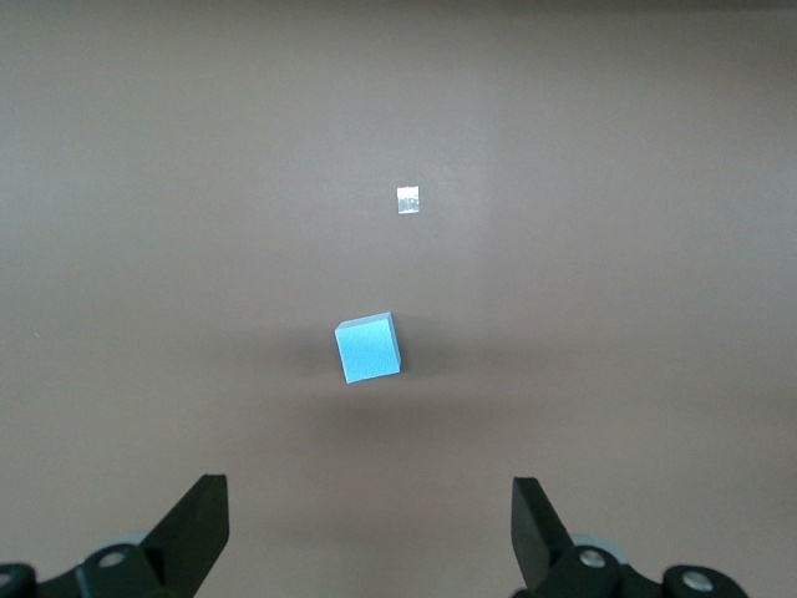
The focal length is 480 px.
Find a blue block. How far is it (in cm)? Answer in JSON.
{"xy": [366, 339], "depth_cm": 52.5}
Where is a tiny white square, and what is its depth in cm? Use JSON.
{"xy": [407, 196], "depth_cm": 55.6}
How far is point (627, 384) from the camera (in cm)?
58.7
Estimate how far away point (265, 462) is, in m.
0.604
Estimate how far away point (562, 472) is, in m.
0.604
